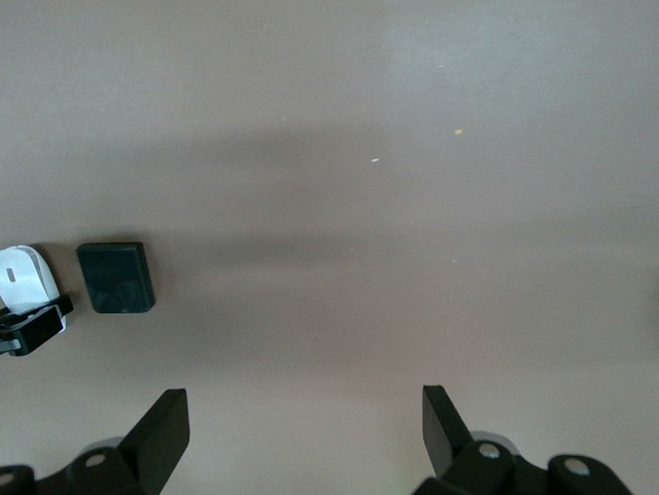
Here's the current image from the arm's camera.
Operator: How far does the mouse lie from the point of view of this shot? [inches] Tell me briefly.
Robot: It's roughly 17.4 inches from the lens.
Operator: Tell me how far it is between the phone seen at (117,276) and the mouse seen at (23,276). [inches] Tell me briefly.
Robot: It's about 4.1 inches.
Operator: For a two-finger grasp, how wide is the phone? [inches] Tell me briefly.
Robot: 3.1 inches
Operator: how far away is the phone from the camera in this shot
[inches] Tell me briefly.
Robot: I'd estimate 17.7 inches.
